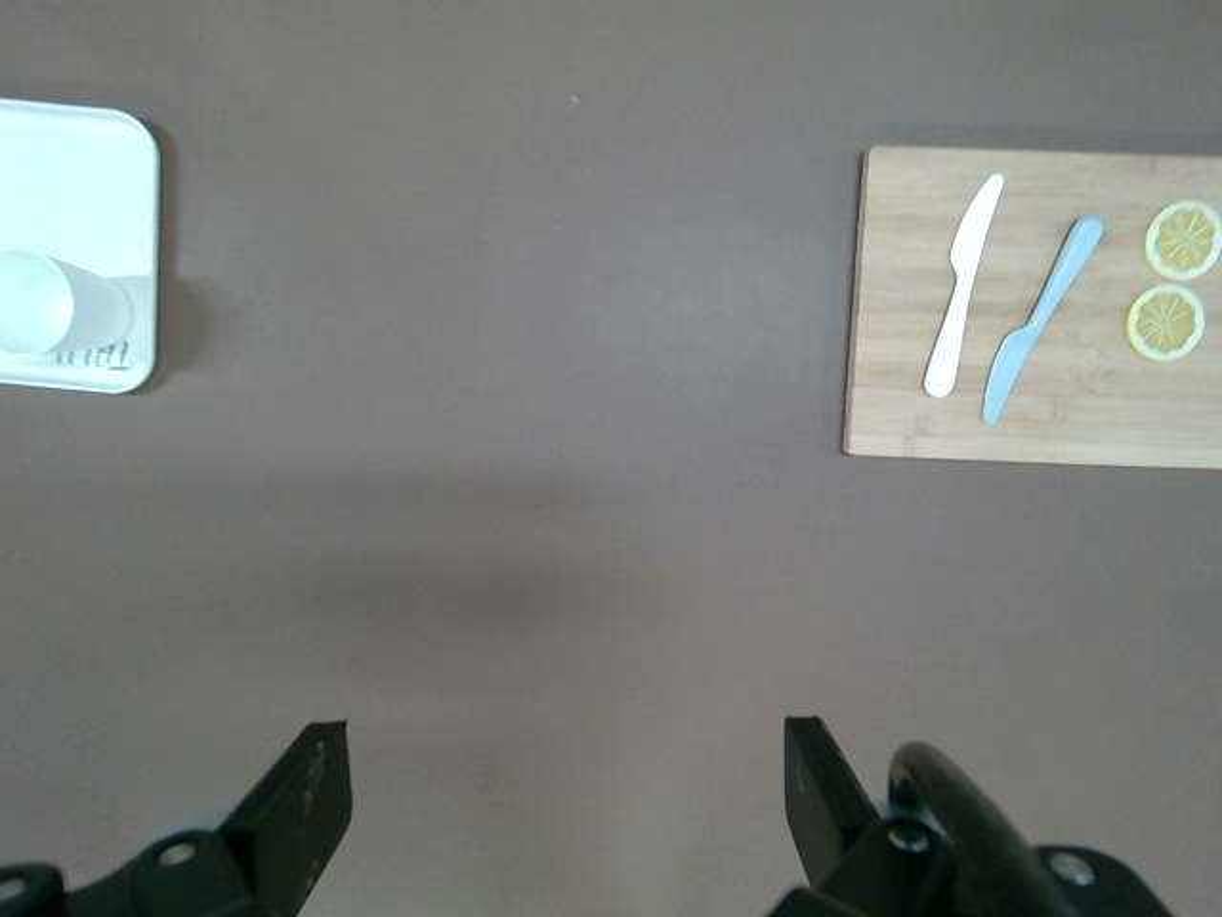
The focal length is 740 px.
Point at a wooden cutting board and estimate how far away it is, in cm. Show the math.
Pixel: (1093, 402)
Edge pixels: (1032, 462), (1043, 153)
Apparent size = √((1043 − 1032)² + (462 − 153)²) = 309 px
Physical size ≈ 24.0 cm
Depth = focal length × physical size / apparent size = 740 × 24.0 / 309 = 57.5 cm
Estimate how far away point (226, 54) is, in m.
0.577
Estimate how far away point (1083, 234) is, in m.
0.565
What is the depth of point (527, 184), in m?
0.584
